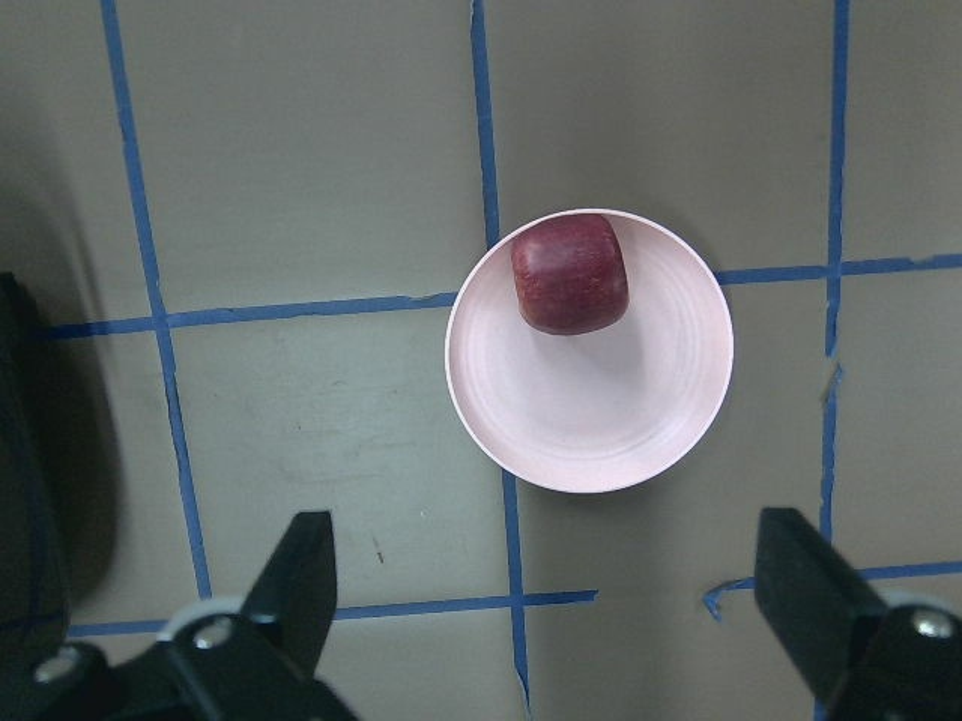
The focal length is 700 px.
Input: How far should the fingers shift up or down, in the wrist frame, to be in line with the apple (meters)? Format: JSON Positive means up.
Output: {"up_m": 0.043}
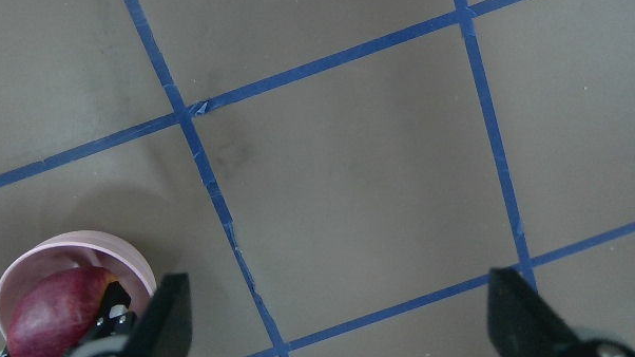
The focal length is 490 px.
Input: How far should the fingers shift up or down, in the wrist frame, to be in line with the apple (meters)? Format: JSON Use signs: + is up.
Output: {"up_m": -0.098}
